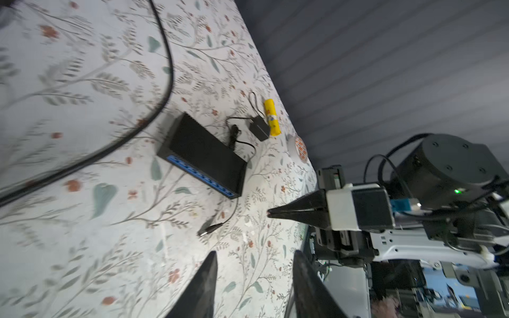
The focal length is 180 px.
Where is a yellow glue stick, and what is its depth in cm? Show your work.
Position in the image: (269, 103)
Opposite edges: (267, 99), (276, 135)
Size in the image = √((276 − 267)² + (135 − 99)²) = 37 px
Real size ≈ 9.9 cm
Depth = focal length × real size / size in the image = 180 × 9.9 / 37 = 48.2 cm
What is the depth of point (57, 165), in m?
0.163
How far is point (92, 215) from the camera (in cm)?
17.3
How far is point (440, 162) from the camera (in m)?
0.170
